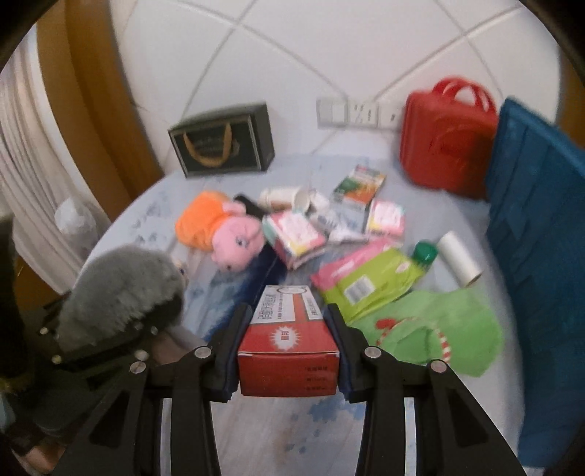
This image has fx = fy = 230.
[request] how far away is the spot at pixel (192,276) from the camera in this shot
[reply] about 39.2 cm
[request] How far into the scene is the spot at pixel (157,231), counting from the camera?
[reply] about 49.8 cm
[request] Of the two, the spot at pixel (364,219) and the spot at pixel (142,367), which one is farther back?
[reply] the spot at pixel (364,219)
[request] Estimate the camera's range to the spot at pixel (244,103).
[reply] about 53.8 cm
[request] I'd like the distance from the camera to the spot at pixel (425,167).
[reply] about 42.5 cm
